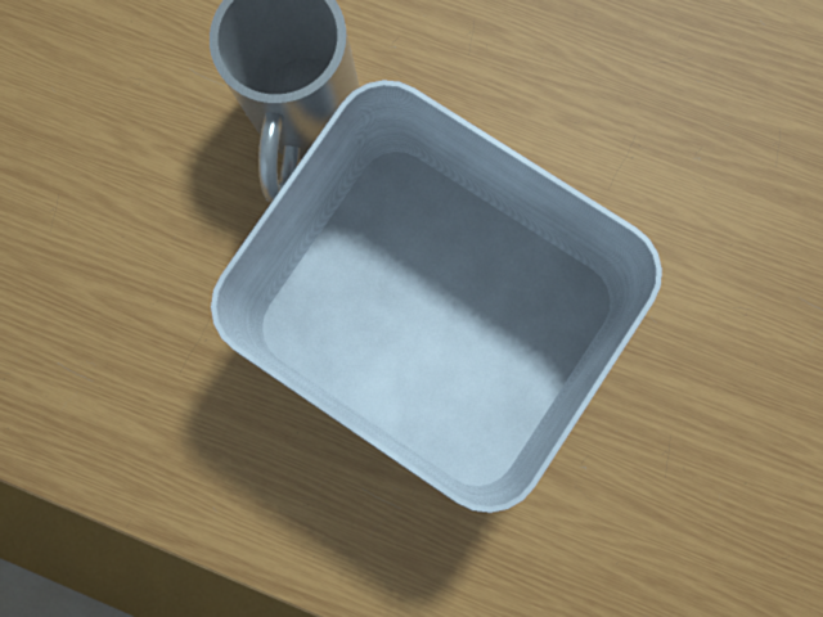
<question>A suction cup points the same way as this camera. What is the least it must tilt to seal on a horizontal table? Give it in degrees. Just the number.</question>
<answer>7</answer>
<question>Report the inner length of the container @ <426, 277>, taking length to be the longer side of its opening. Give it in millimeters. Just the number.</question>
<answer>175</answer>
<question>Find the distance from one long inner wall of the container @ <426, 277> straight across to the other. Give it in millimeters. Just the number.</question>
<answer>151</answer>
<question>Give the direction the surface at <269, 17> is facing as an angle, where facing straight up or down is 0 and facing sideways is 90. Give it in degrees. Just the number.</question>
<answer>90</answer>
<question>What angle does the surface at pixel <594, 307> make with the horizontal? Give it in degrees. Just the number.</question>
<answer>0</answer>
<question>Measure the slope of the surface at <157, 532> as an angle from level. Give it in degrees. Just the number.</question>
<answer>0</answer>
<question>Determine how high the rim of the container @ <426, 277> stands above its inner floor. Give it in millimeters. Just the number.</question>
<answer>103</answer>
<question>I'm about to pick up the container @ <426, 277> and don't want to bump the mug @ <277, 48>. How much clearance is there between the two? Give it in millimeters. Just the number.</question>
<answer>15</answer>
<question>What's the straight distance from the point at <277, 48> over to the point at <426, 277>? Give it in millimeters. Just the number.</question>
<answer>167</answer>
